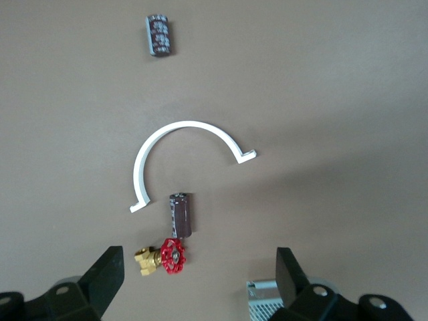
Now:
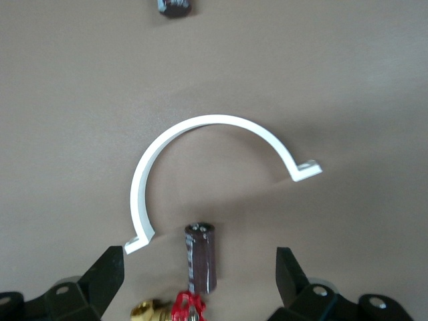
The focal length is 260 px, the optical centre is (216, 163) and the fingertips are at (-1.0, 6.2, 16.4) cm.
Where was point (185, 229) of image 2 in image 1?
[170, 196]
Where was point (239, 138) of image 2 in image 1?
[205, 135]
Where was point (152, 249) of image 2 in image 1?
[148, 211]
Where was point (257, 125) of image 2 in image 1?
[216, 127]
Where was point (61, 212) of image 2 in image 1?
[86, 187]
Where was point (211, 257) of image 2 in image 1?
[188, 215]
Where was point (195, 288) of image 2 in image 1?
[177, 234]
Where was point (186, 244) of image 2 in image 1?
[170, 205]
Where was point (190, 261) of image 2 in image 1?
[173, 216]
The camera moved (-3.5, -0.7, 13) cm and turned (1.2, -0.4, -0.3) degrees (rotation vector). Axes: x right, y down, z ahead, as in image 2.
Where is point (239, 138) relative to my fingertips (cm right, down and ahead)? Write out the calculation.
Match in image 1: (205, 135)
Lens distortion: small
With the camera's turn undone = (205, 135) rotated by (-1.2, 0.4, 0.3) degrees = (207, 140)
Disparity in x = 207 - 239 = -32 px
Pixels from centre = 207 - 216 = -9 px
Depth = (focal length × move right - pixels from centre × move ahead) / disparity = (260 × (-3.5) - (-9) × 13) / (-32) = (-910 - (-117)) / (-32) = -793 / (-32) = 24.8 cm
Right of the camera = (x - centre x) × depth / focal length = (239 - 216) × 24.8 / 260 = 2.2 cm
Down from the camera = (y - centre y) × depth / focal length = (138 - 163) × 24.8 / 260 = -2.4 cm
Offset = (right, down, depth) - fingertips = (2.2, -2.4, 24.8) - (-1.0, 6.2, 16.4) = (3.2, -8.6, 8.4) cm
If I closed now, would that point be between the fingertips? no
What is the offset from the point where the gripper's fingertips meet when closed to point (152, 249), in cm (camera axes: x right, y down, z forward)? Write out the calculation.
Match in image 1: (148, 211)
Lens distortion: small
With the camera's turn undone = (148, 211) rotated by (-1.2, 0.4, 0.3) degrees = (149, 216)
Disparity in y = 216 - 249 = -33 px
Pixels from centre = 216 - 163 = 53 px
Depth = (focal length × move down - pixels from centre × move ahead) / disparity = (260 × (-0.7) - 53 × 13) / (-33) = (-182 - 689) / (-33) = -871 / (-33) = 26.4 cm
Right of the camera = (x - centre x) × depth / focal length = (152 - 216) × 26.4 / 260 = -6.5 cm
Down from the camera = (y - centre y) × depth / focal length = (249 - 163) × 26.4 / 260 = 8.7 cm
Offset = (right, down, depth) - fingertips = (-6.5, 8.7, 26.4) - (-1.0, 6.2, 16.4) = (-5.5, 2.5, 10.0) cm
If I closed now, would that point be between the fingertips? no
